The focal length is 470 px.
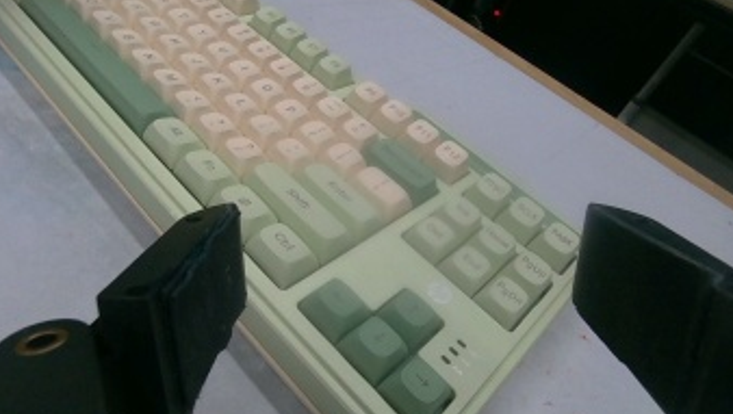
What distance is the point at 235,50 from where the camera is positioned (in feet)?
0.82

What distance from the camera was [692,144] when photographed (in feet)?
4.77

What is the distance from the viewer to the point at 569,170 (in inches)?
13.52

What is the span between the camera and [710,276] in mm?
68

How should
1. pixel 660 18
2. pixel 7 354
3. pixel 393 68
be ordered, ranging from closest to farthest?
pixel 7 354 → pixel 393 68 → pixel 660 18

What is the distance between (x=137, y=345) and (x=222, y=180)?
123 millimetres

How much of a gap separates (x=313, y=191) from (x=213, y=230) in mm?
110

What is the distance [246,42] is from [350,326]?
0.579 ft

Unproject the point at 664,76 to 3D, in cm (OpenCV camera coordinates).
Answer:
(91.6, -40.0, 143.7)

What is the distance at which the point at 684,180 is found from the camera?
395mm

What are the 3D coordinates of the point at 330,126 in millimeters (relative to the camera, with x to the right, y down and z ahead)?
(-17, -39, 231)

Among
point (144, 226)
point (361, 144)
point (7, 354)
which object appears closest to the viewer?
point (7, 354)

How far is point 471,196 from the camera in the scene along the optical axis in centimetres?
22.2

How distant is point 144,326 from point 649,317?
79 mm

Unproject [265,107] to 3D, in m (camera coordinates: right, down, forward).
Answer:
(-0.049, -0.048, 0.229)

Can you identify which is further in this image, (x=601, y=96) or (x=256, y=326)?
(x=601, y=96)

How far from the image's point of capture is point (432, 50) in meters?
0.43

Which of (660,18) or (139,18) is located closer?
(139,18)

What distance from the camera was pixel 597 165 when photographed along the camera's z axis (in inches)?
14.37

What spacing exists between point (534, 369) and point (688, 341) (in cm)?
14.2

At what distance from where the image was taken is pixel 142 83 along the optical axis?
21.3cm

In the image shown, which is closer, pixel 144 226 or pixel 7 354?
pixel 7 354

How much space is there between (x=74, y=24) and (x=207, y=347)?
0.22m
